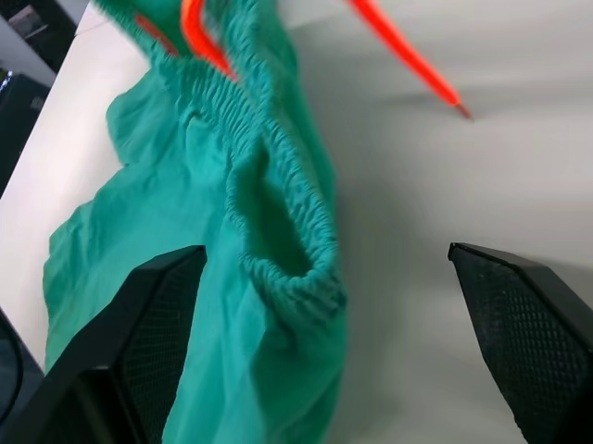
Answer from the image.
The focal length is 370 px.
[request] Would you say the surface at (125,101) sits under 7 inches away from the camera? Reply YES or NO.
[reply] NO
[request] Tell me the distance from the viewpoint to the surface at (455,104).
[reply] The depth is 5.7 inches.
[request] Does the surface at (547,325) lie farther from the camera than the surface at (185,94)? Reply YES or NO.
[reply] NO
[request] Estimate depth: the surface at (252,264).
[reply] Its depth is about 3.7 inches.
